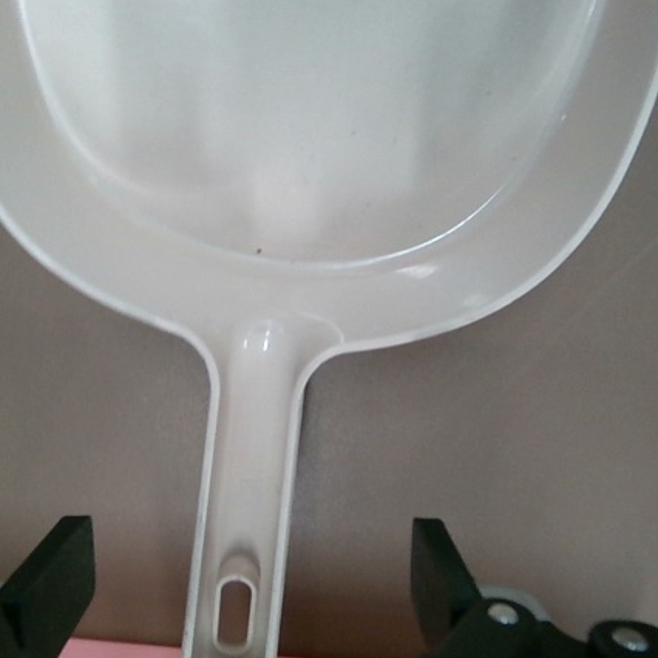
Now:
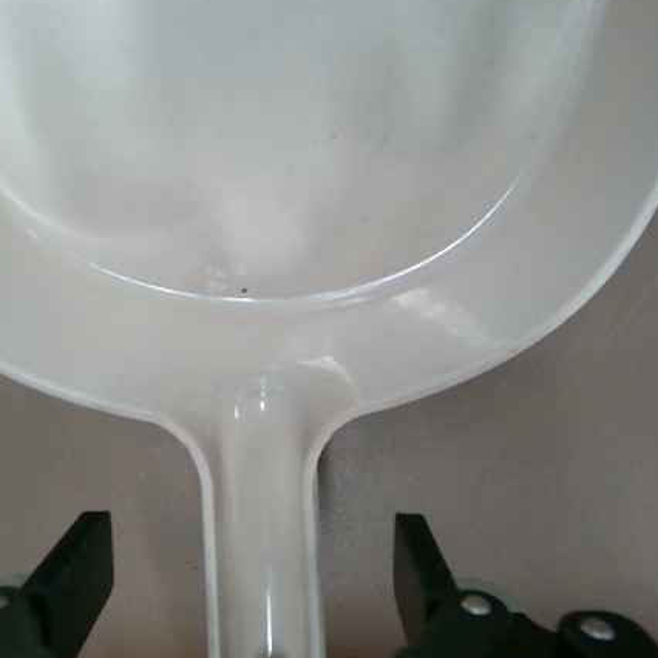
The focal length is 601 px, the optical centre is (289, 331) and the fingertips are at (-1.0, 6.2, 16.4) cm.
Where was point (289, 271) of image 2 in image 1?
[299, 239]
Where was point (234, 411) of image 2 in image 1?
[243, 342]
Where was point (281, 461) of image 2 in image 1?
[276, 385]
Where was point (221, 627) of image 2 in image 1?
[208, 508]
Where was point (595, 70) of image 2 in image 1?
[571, 112]
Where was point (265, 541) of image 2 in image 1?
[252, 453]
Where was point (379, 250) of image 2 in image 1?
[376, 233]
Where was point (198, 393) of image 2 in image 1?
[217, 321]
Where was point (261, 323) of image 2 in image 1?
[271, 279]
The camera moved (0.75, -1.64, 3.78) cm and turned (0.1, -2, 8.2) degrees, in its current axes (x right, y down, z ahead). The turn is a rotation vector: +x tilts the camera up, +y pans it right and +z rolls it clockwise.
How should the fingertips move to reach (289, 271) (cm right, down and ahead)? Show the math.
Same point in image 1: (299, 239)
Lens distortion: small
With the camera's turn undone = (299, 239) rotated by (-0.1, 2, -8.2) degrees = (307, 238)
Shift in y = 238 - 271 = -33 px
Pixels from centre = 238 - 331 = -93 px
Depth = (focal length · move down - pixels from centre · move ahead) / shift = (601 · (-1.64) - (-93) · 3.78) / (-33) = (-985.64 - (-351.54)) / (-33) = -634.1 / (-33) = 19.2 cm
Right of the camera = (x - centre x) · depth / focal length = (289 - 289) · 19.2 / 601 = 0.0 cm
Down from the camera = (y - centre y) · depth / focal length = (271 - 331) · 19.2 / 601 = -1.9 cm
From the fingertips = (right, down, depth) - fingertips = (0.0, -1.9, 19.2) - (-1.0, 6.2, 16.4) = (1.0, -8.1, 2.8) cm
If I closed now, would that point be between the fingertips? no
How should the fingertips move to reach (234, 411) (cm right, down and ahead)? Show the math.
Same point in image 1: (243, 342)
Lens distortion: small
With the camera's turn undone = (243, 342) rotated by (-0.1, 2, -8.2) degrees = (266, 348)
Shift in y = 348 - 411 = -63 px
Pixels from centre = 348 - 331 = 17 px
Depth = (focal length · move down - pixels from centre · move ahead) / shift = (601 · (-1.64) - 17 · 3.78) / (-63) = (-985.64 - 64.26) / (-63) = -1049.9 / (-63) = 16.7 cm
Right of the camera = (x - centre x) · depth / focal length = (234 - 289) · 16.7 / 601 = -1.5 cm
Down from the camera = (y - centre y) · depth / focal length = (411 - 331) · 16.7 / 601 = 2.2 cm
From the fingertips = (right, down, depth) - fingertips = (-1.5, 2.2, 16.7) - (-1.0, 6.2, 16.4) = (-0.5, -4.0, 0.3) cm
If I closed now, would that point be between the fingertips? no
